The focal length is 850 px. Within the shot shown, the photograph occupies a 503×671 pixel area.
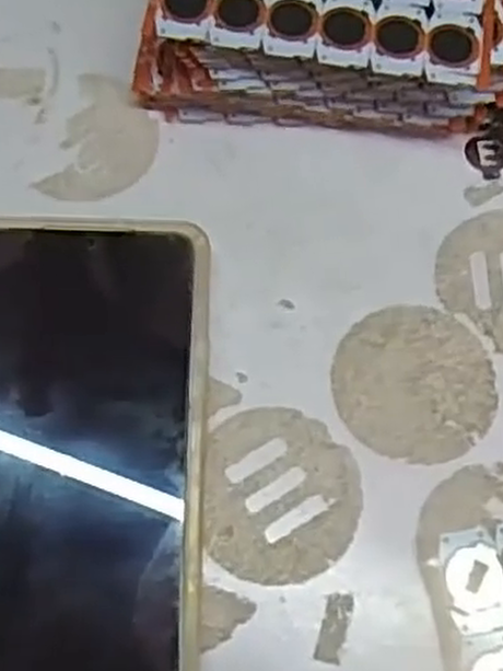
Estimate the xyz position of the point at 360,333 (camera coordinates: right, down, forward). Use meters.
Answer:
(0.037, -0.001, 0.293)

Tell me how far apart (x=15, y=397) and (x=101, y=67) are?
0.451 ft

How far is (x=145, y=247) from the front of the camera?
0.930 ft

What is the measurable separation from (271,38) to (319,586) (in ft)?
0.583

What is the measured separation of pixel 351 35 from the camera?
0.936 ft

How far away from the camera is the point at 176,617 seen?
247 millimetres

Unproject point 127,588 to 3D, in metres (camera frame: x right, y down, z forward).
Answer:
(-0.036, 0.073, 0.248)

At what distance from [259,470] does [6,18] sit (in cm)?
20.3

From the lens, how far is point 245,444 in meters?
0.278

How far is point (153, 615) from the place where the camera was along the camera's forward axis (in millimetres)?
247

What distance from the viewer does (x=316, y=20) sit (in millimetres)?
287

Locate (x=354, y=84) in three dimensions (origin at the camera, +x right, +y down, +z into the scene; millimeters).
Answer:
(37, -89, 300)

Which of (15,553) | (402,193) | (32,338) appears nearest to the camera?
(15,553)

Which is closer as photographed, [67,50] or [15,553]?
[15,553]

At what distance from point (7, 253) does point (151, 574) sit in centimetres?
11.5

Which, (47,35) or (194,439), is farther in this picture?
(47,35)

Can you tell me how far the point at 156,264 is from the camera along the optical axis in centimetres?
28.2

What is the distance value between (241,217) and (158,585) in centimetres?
12.9

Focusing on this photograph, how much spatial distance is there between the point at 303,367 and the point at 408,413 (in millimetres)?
38

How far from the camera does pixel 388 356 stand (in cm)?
29.0

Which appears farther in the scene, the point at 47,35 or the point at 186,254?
the point at 47,35

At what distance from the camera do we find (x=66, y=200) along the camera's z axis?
0.303m

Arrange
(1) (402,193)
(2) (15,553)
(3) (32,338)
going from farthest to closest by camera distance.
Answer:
(1) (402,193), (3) (32,338), (2) (15,553)
